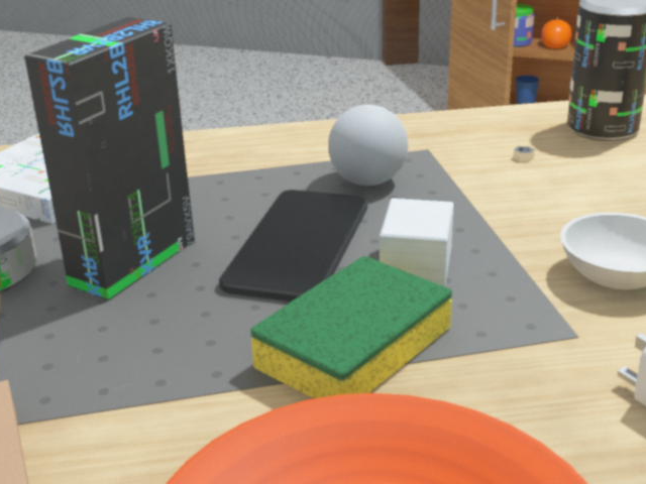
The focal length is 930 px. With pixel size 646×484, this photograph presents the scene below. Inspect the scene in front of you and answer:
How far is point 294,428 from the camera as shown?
488mm

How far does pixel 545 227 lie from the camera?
710 mm

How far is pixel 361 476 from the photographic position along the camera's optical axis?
0.474 meters

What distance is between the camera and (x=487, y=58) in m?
2.472

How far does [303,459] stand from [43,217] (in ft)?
1.176

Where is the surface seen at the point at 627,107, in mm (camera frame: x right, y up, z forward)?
(272, 120, 831)

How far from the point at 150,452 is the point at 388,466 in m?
0.129

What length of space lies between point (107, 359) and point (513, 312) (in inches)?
10.30

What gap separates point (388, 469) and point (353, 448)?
21 millimetres

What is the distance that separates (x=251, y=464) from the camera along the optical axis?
1.542ft

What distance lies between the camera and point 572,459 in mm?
488

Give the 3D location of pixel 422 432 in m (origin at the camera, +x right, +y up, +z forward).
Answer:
(0.052, -0.100, 0.486)

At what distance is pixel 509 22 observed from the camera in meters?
2.329

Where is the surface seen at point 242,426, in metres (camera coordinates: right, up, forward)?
(-0.042, -0.096, 0.483)

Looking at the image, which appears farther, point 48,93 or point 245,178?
point 245,178

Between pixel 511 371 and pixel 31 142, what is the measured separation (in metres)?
0.489

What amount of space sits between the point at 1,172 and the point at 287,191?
0.783 ft

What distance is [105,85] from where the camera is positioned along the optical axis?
58.2cm

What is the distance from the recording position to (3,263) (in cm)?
63.6
